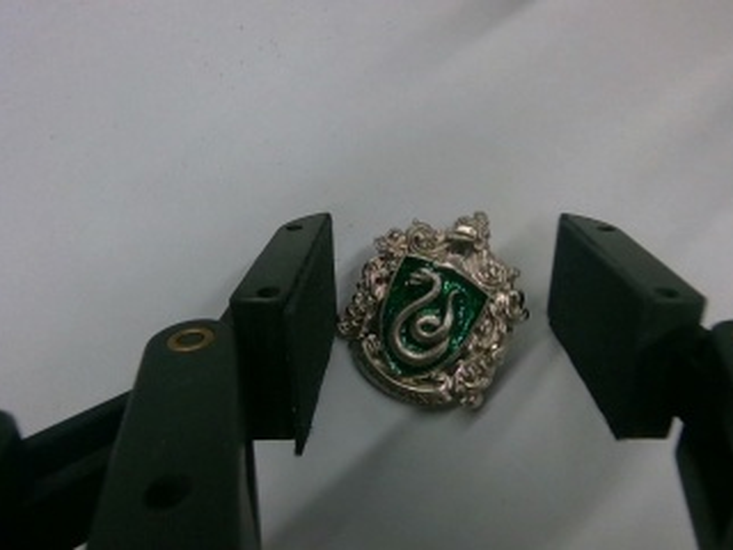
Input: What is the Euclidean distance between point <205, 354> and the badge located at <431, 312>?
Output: Approximately 4.8cm.
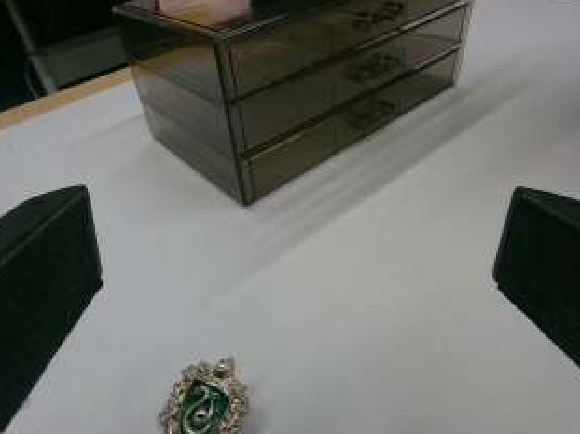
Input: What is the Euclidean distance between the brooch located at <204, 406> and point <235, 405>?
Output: Approximately 1.3cm.
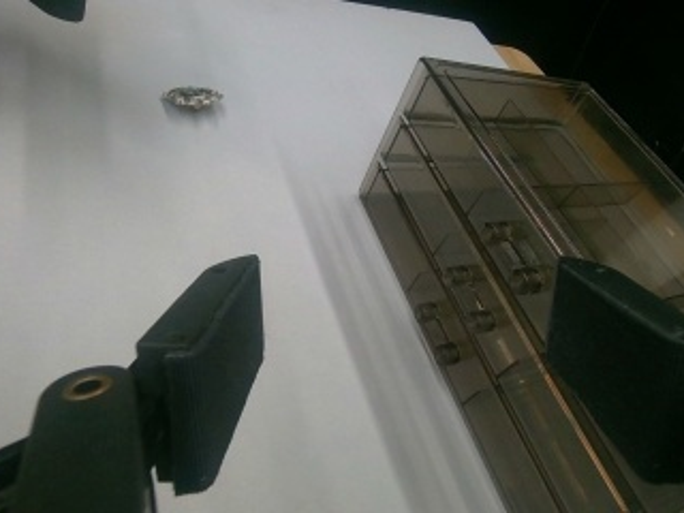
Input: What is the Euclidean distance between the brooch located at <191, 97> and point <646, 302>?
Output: Approximately 30.4cm.
